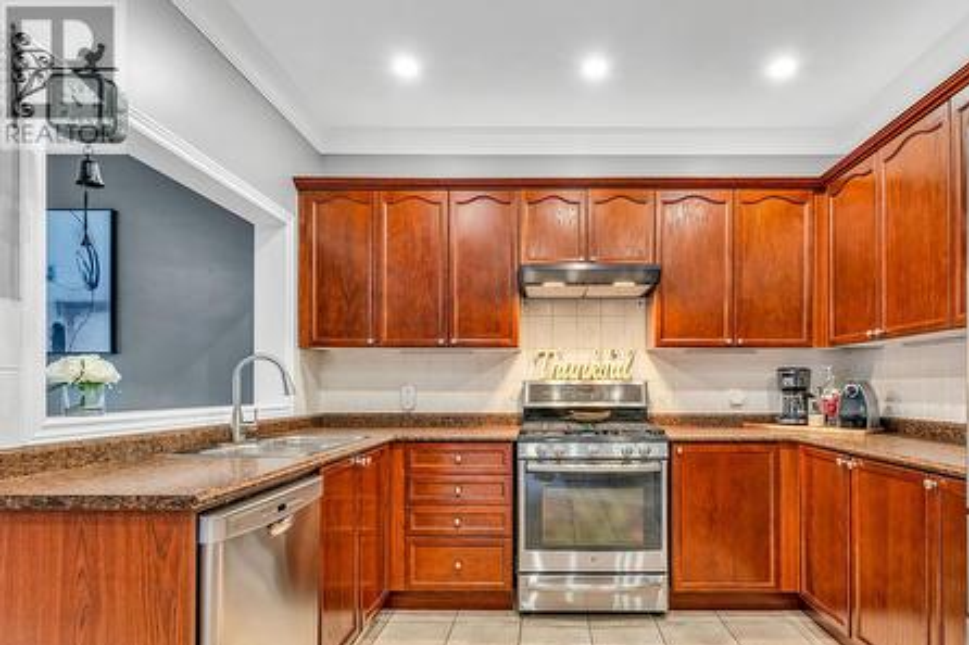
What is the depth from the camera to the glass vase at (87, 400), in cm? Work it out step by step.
Edge pixels: (61, 398), (106, 398)
Real span across the view ≈ 16.5 cm
Span in the image = 106 − 61 = 45 px
Focal length ≈ 620 px
Distance = focal length × real span ÷ span in the image = 620 × 16.5 ÷ 45 = 227.3 cm
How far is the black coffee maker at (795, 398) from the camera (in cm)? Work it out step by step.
Edge pixels: (793, 366), (793, 424)
Real span across the view ≈ 34.7 cm
Span in the image = 424 − 366 = 58 px
Distance = focal length × real span ÷ span in the image = 620 × 34.7 ÷ 58 = 370.9 cm
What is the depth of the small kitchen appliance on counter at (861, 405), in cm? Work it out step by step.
Edge pixels: (858, 380), (858, 428)
Real span across the view ≈ 25.7 cm
Span in the image = 428 − 380 = 48 px
Distance = focal length × real span ÷ span in the image = 620 × 25.7 ÷ 48 = 332.0 cm
